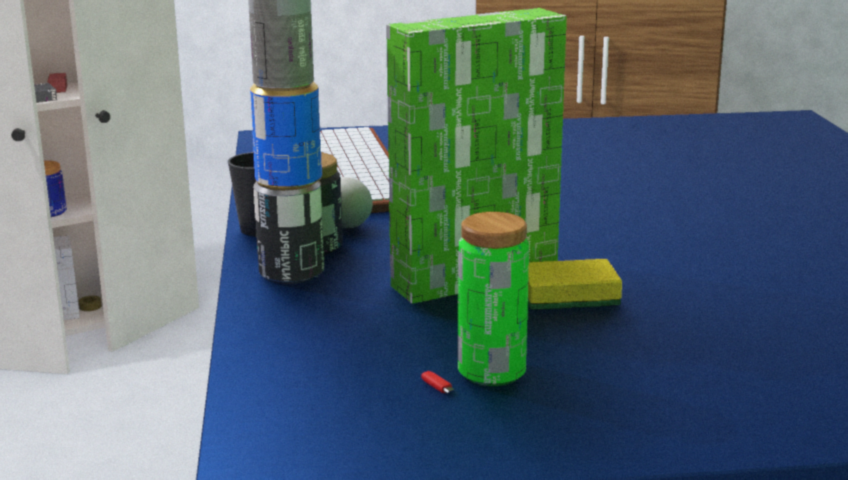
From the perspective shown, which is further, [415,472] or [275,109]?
[275,109]

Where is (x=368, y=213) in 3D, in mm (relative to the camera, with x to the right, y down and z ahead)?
(-69, -33, 1492)

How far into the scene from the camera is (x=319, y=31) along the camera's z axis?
3879 mm

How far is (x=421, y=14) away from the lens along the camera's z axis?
3.774 meters

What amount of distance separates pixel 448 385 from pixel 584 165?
0.719m

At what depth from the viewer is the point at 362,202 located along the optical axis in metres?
1.476

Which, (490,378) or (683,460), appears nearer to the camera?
(683,460)

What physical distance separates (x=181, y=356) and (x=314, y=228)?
1462 mm

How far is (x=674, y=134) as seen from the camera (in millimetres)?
1894

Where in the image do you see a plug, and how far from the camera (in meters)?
(437,382), 1.106 meters

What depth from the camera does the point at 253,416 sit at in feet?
3.492

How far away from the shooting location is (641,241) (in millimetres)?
1459

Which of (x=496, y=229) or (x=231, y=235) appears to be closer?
(x=496, y=229)

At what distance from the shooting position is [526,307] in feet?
3.619

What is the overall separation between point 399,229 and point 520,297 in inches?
9.33

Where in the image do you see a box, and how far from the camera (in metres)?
[471,137], 1.256 metres

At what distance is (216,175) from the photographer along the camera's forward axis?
3.937 m

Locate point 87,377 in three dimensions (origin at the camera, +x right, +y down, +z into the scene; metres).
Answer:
(-0.733, 0.300, 2.612)

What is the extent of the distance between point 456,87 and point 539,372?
30.6 cm
